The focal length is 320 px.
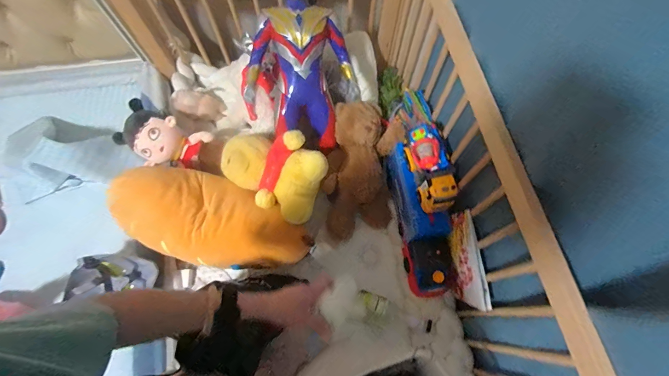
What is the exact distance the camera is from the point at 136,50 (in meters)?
1.027

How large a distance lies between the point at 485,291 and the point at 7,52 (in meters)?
1.481

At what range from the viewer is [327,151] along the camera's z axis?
2.896 feet

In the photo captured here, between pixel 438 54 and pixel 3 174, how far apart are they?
1253 millimetres

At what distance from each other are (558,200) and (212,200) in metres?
0.723

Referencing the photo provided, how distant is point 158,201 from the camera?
2.459 ft

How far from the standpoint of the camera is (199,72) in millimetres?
1033

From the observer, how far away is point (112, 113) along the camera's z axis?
109.1 centimetres

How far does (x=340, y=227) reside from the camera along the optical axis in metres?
0.940

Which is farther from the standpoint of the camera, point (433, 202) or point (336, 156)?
point (336, 156)

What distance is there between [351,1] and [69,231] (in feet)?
3.678

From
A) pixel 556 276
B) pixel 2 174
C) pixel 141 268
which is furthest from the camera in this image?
pixel 2 174

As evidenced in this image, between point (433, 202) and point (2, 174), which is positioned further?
point (2, 174)

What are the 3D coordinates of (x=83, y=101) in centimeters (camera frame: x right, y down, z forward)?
(-83.8, -28.9, 106.1)

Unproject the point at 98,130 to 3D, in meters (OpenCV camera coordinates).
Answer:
(-0.753, -0.184, 1.011)

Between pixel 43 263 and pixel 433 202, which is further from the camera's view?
pixel 43 263

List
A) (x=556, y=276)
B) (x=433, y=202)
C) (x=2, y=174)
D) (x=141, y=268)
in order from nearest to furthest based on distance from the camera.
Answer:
(x=556, y=276) → (x=433, y=202) → (x=141, y=268) → (x=2, y=174)

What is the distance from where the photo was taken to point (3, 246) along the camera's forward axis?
2.977 ft

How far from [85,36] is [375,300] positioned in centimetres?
115.3

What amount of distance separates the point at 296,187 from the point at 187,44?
697 mm

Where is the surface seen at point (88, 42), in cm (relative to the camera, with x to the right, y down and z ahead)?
(-76.1, -45.1, 98.0)

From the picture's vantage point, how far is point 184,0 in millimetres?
860

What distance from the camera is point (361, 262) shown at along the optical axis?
0.913 m
